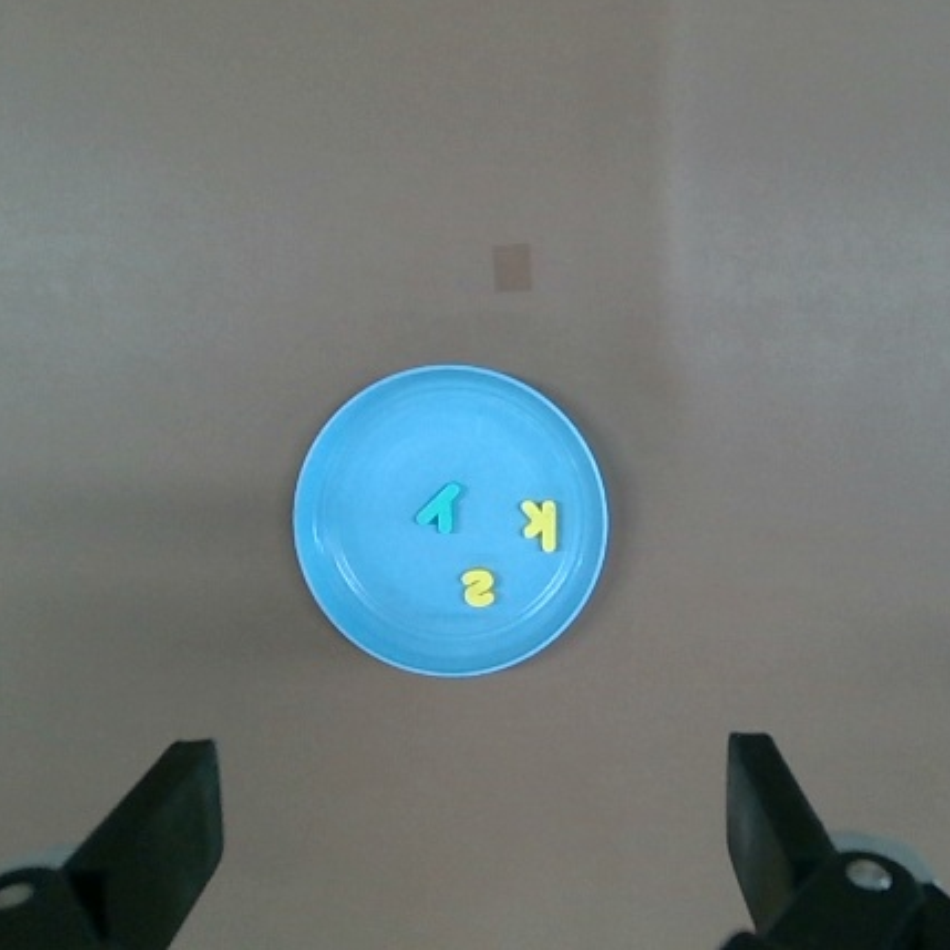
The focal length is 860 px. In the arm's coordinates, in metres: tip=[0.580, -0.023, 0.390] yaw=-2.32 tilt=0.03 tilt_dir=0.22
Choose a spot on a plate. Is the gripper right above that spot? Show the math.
Plate: at (359, 596)
Where the gripper would land: (532, 481)
Error right in the picture ≈ -0.114 m
Error up in the picture ≈ -0.074 m
Picture right, in the arm's axes = (cos(yaw), sin(yaw)) = (cos(-2.32), sin(-2.32)) = (-0.681, -0.732)
Picture up, in the arm's axes = (-sin(yaw), cos(yaw)) = (0.732, -0.681)
Move = error right × picture right + error up × picture up = -0.114 × (-0.681, -0.732) + (-0.074) × (0.732, -0.681) = (0.023, 0.134) m
Goal = tip + move = (0.580, -0.023) + (0.023, 0.134) = (0.603, 0.111) m
Length of the move = √(0.023² + 0.134²) = 0.136 m
Lined up (within 0.02 m)? 0.136 ≥ 0.02, so no
